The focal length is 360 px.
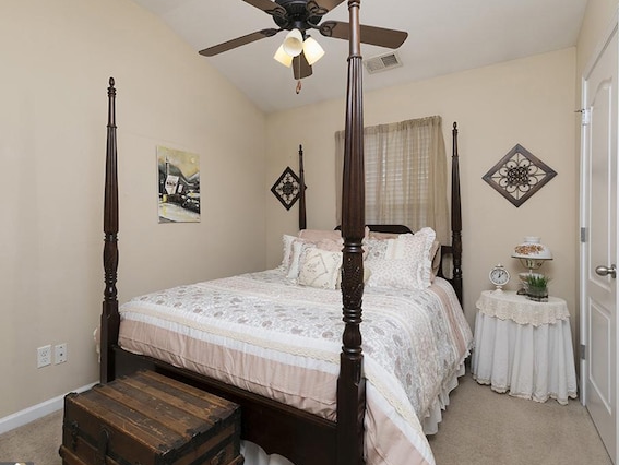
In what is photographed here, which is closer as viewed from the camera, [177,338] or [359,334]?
[359,334]

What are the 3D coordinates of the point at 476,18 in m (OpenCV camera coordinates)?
(1.18, -1.52, 2.54)

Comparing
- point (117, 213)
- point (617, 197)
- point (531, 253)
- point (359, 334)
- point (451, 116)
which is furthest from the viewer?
point (451, 116)

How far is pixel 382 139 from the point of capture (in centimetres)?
344

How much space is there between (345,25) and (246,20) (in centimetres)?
142

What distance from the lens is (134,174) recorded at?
286 centimetres

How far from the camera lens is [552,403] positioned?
243 centimetres

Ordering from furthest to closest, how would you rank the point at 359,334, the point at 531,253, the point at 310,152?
1. the point at 310,152
2. the point at 531,253
3. the point at 359,334

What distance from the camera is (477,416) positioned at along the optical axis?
89.8 inches

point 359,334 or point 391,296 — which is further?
point 391,296

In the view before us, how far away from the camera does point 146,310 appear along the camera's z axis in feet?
6.63

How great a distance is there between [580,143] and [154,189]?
10.6 feet

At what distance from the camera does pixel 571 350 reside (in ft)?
7.91

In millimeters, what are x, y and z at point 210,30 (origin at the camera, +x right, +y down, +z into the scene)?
(-840, -1709, 2998)

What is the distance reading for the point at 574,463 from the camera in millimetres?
1853

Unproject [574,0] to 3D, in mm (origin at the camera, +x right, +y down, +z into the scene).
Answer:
(1702, -1491, 2306)

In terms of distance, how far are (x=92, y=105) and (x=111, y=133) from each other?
68 centimetres

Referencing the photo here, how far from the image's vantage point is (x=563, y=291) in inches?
110

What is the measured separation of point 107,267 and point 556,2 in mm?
3301

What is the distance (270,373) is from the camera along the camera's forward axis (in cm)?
152

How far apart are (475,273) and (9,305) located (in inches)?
133

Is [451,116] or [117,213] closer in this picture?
[117,213]

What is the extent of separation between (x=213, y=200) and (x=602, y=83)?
305 centimetres
